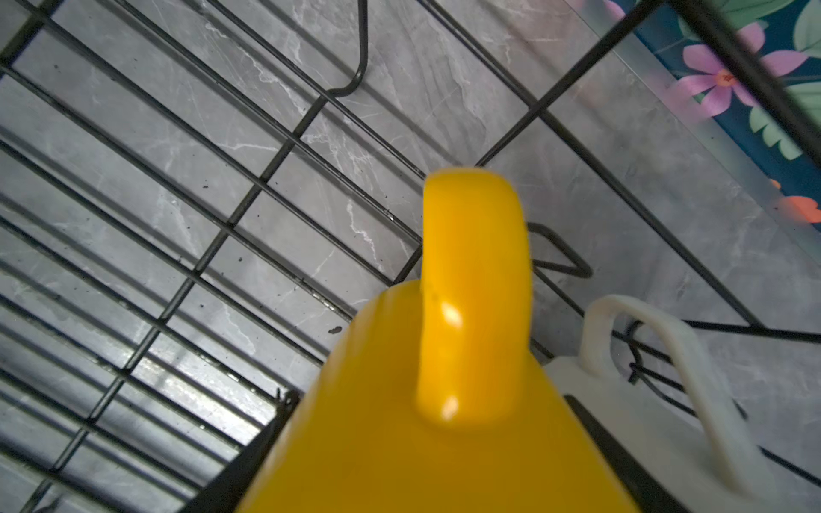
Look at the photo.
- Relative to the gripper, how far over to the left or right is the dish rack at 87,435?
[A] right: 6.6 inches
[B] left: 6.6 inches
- B
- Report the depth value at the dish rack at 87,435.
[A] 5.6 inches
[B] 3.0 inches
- A
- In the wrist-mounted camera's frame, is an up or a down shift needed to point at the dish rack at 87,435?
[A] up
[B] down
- B
